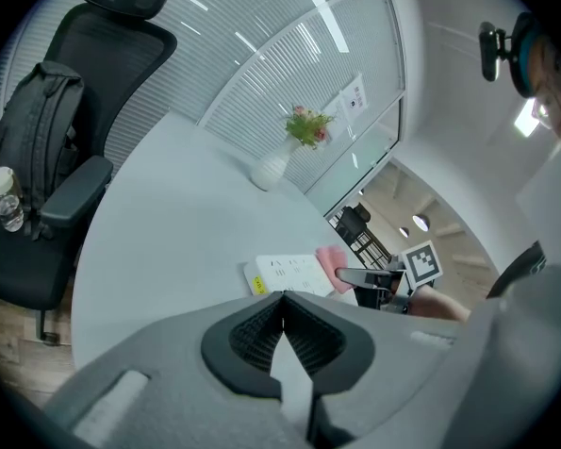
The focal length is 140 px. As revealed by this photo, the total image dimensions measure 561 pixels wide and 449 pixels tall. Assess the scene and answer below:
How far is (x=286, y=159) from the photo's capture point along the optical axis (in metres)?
0.445

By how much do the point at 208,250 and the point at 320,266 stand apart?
20.7 centimetres

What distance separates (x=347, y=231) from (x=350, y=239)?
127 mm

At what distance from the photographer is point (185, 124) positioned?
433 millimetres

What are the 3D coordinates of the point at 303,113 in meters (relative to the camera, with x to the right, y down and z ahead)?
(0.063, -0.323, 0.347)

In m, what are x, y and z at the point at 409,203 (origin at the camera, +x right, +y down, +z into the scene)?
(4.043, -0.646, 3.477)

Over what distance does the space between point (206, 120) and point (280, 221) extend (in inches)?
24.29

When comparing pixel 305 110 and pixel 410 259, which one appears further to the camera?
pixel 305 110

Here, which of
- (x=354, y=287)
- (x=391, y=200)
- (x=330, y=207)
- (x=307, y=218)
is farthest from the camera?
(x=391, y=200)

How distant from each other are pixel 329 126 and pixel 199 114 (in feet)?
2.954

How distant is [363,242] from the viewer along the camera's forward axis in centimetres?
222.0

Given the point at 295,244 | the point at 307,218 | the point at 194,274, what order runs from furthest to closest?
the point at 307,218 > the point at 295,244 > the point at 194,274

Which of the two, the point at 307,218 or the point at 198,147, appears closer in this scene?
the point at 198,147

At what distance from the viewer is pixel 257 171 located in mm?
441

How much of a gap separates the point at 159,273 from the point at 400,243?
5.682m

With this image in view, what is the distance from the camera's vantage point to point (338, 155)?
1250 mm

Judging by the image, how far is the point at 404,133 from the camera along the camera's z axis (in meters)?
1.524

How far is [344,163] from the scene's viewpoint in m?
1.413

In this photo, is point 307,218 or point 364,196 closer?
point 307,218

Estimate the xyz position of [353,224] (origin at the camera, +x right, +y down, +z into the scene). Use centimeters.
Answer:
(111.6, 1.1, 203.7)

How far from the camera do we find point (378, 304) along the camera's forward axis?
0.760 feet

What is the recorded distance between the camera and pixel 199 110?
0.507 meters

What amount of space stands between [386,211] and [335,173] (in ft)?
12.709
